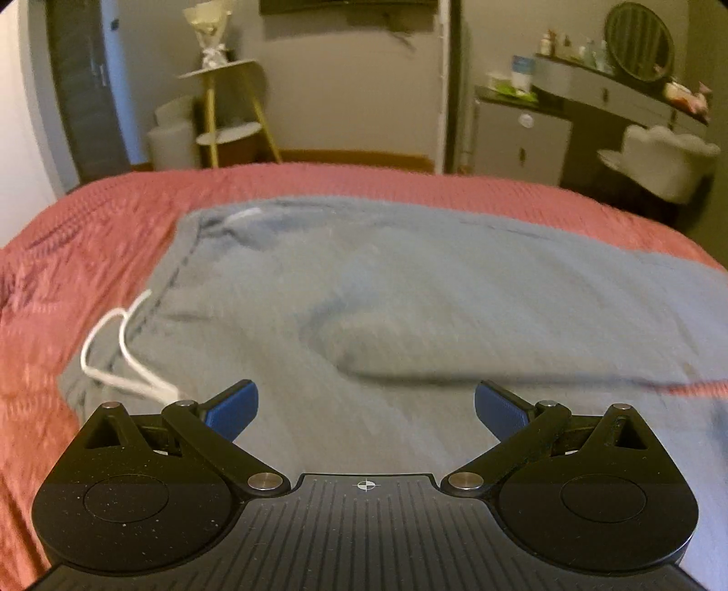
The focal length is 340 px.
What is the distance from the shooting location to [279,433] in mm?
227

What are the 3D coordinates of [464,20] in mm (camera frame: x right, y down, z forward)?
(421, -1213, 1044)

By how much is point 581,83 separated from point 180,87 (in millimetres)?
2192

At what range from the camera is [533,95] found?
1.141 metres

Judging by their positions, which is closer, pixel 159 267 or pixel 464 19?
pixel 159 267

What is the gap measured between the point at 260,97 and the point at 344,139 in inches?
22.74

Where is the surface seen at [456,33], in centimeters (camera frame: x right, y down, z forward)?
(37.4, -112.4, 105.5)

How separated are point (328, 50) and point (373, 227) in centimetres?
162.8

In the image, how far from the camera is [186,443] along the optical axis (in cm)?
7.2

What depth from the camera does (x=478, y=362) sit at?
267 mm

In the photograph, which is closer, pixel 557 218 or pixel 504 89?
pixel 557 218

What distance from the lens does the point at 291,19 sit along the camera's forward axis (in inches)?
52.20

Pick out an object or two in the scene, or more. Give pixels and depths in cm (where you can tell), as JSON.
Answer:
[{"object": "red ribbed bedspread", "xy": [113, 218], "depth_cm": 46.6}, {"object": "white drawer cabinet", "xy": [519, 141], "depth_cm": 116.0}, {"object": "two-tier round side table", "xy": [229, 134], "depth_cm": 155.3}, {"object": "oval mirror", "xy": [639, 43]}, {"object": "white chair", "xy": [659, 159]}]

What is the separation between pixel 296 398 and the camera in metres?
0.245

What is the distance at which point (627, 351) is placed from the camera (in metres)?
0.278

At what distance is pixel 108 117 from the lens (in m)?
1.767

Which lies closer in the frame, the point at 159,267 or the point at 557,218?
the point at 159,267

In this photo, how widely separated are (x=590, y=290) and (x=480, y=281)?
14.5cm
